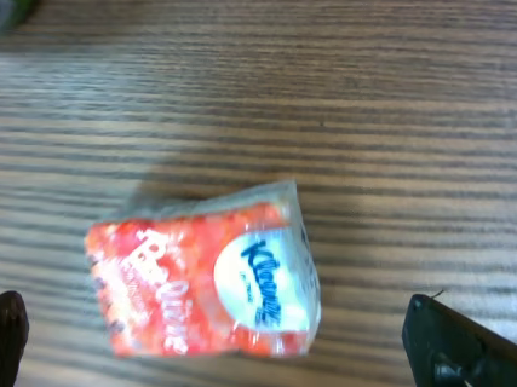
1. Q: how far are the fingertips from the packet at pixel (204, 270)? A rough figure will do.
0.02 meters
